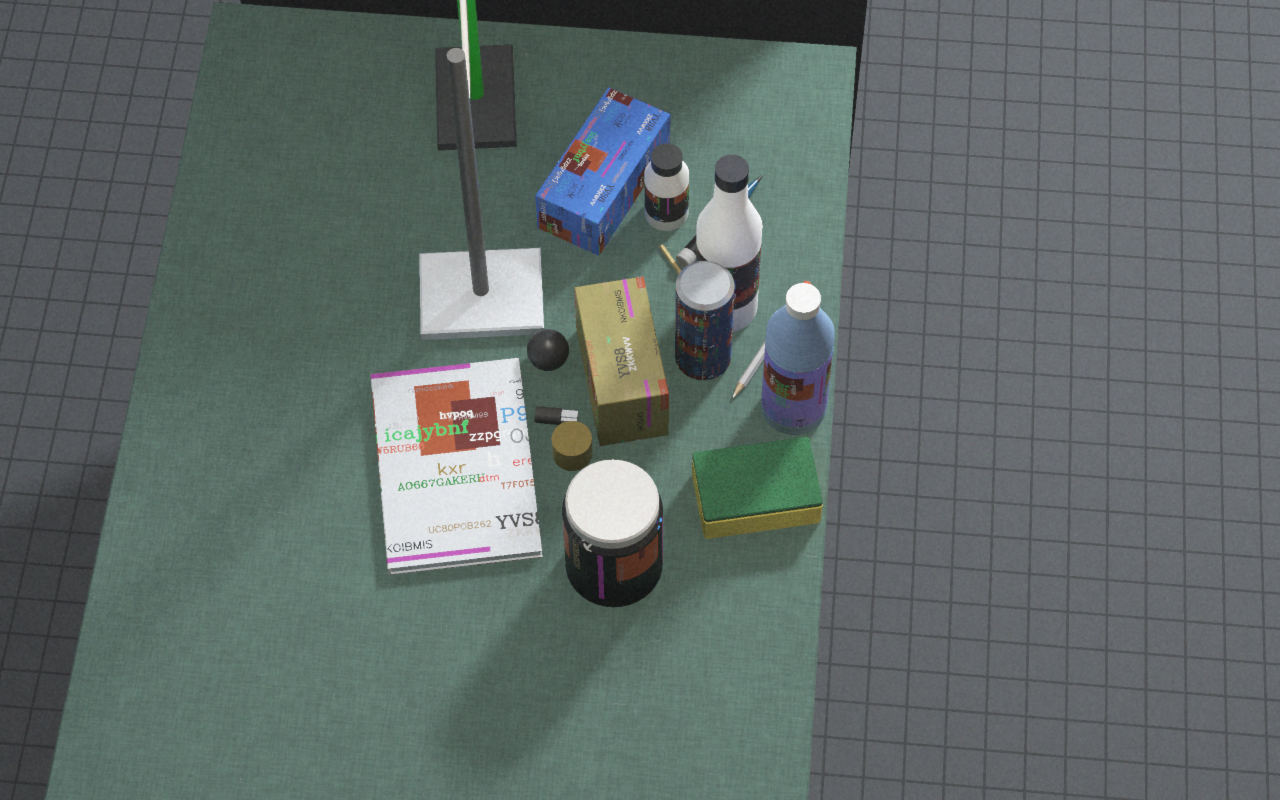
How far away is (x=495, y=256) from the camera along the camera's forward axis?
102.16 inches

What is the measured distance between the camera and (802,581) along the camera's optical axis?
8.002ft

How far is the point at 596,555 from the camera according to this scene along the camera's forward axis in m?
2.33

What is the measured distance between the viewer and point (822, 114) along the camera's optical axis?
2.69 meters

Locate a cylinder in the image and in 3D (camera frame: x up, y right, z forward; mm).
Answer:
[572, 445], at (-42, -62, 2476)

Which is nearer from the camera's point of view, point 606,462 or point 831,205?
point 606,462

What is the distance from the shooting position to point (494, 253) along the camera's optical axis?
8.519 feet

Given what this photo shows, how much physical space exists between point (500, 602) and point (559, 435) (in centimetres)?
16.6

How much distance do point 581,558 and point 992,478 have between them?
1296 millimetres

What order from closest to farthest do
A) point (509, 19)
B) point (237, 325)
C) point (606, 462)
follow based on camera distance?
point (606, 462), point (237, 325), point (509, 19)

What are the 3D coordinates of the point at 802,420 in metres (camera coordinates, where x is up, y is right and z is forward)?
(-0.019, 0.150, 2.491)

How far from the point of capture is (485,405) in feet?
8.25

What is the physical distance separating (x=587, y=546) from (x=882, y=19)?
1.77 metres

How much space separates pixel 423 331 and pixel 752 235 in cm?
33.6

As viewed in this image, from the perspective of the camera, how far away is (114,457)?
356.8 cm

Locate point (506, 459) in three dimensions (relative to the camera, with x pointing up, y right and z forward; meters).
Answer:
(-0.055, -0.123, 2.488)

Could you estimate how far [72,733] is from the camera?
2370 millimetres

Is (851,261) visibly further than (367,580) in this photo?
Yes
